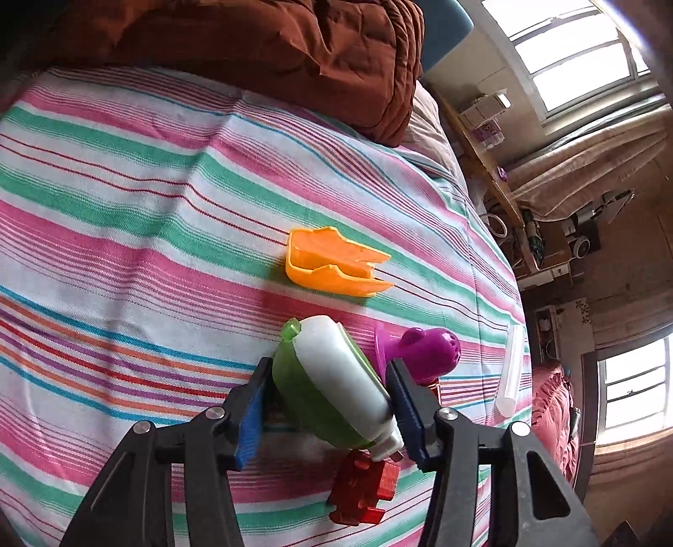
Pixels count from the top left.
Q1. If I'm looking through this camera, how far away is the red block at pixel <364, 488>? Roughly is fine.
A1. 11 centimeters.

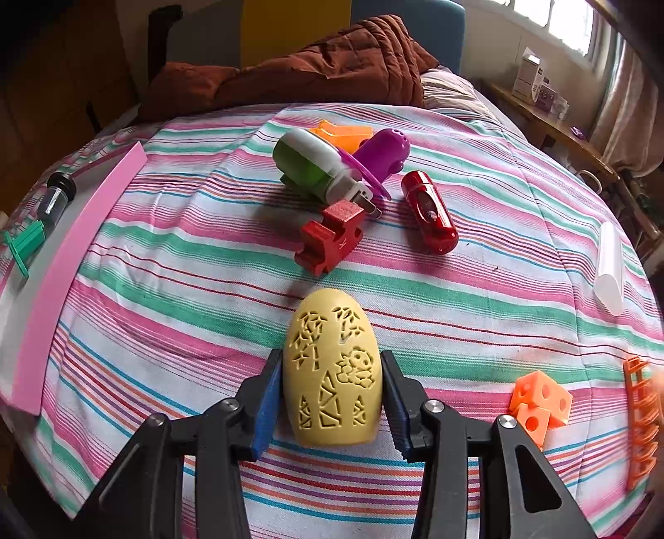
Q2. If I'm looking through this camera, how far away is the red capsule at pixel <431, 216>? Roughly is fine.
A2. 15 centimeters.

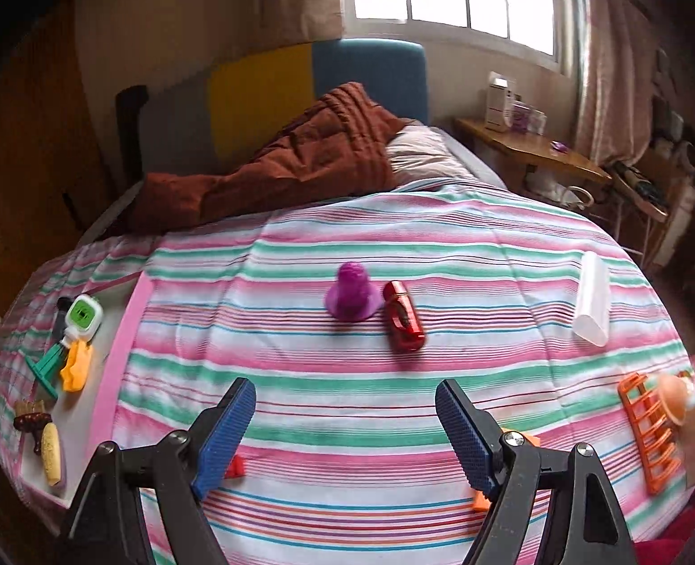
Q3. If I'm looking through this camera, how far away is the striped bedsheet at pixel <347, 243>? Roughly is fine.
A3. 35 centimeters.

